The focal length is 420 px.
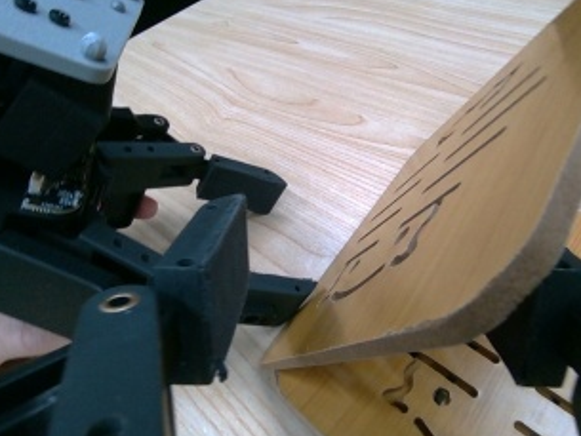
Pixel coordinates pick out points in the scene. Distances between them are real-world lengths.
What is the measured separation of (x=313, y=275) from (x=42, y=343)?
0.106m

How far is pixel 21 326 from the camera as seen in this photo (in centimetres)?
14.3

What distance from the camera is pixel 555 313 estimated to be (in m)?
0.073

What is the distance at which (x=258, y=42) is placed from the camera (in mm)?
360

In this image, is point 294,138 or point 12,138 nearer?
point 12,138

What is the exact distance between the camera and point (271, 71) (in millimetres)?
323

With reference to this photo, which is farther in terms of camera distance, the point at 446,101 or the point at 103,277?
the point at 446,101

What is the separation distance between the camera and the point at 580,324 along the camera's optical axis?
7.0 centimetres

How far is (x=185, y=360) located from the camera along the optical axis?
0.257 feet

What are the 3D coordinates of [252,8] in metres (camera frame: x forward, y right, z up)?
(0.412, -0.037, 0.209)

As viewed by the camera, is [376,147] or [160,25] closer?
[376,147]

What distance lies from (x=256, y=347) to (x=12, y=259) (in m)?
0.094

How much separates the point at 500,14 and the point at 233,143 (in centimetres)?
23.4

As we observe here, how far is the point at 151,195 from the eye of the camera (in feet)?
0.834

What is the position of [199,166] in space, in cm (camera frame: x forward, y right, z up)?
(19.7, -4.3, 2.4)

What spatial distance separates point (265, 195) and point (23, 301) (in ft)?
0.376

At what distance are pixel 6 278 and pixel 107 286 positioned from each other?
0.026 meters

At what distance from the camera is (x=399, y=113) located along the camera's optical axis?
25.6 centimetres

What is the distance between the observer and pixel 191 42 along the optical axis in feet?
1.269

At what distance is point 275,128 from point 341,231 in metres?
0.101

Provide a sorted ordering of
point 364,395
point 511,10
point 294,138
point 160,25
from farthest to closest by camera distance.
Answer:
point 160,25 > point 511,10 > point 294,138 > point 364,395

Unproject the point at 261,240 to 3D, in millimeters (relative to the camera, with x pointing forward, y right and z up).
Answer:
(212, -14, -12)

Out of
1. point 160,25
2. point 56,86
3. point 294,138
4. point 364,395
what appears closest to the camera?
point 56,86
